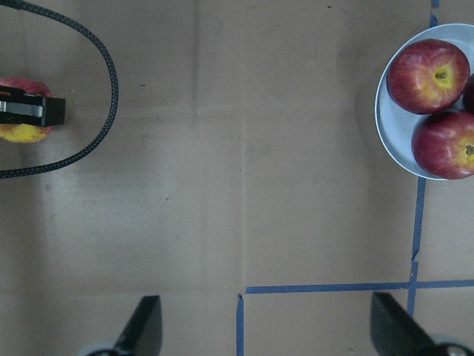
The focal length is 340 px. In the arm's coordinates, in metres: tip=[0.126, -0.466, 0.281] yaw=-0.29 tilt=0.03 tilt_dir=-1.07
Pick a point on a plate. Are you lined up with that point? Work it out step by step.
Plate: pixel (395, 122)
Spot straight below the gripper: (243, 197)
Error right in the picture ≈ 0.190 m
Error up in the picture ≈ 0.091 m
Picture right, in the arm's axes = (cos(yaw), sin(yaw)) = (cos(-0.29), sin(-0.29)) = (0.958, -0.286)
Picture up, in the arm's axes = (-sin(yaw), cos(yaw)) = (0.286, 0.958)
Move = error right * picture right + error up * picture up = 0.190 * (0.958, -0.286) + 0.091 * (0.286, 0.958) = (0.208, 0.033) m
Goal = tip + move = (0.126, -0.466) + (0.208, 0.033) = (0.334, -0.433) m
Length of the move = sqrt(0.208^2 + 0.033^2) = 0.211 m
Lined up (within 0.02 m)? 0.211 >= 0.02, so no
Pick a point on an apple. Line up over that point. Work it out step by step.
Apple: pixel (428, 73)
Spot straight below the gripper: (243, 197)
Error right in the picture ≈ 0.190 m
Error up in the picture ≈ 0.139 m
Picture right, in the arm's axes = (cos(yaw), sin(yaw)) = (cos(-0.29), sin(-0.29)) = (0.958, -0.286)
Picture up, in the arm's axes = (-sin(yaw), cos(yaw)) = (0.286, 0.958)
Move = error right * picture right + error up * picture up = 0.190 * (0.958, -0.286) + 0.139 * (0.286, 0.958) = (0.222, 0.079) m
Goal = tip + move = (0.126, -0.466) + (0.222, 0.079) = (0.348, -0.387) m
Length of the move = sqrt(0.222^2 + 0.079^2) = 0.236 m
Lined up before the move (within 0.02 m)? 0.236 >= 0.02, so no
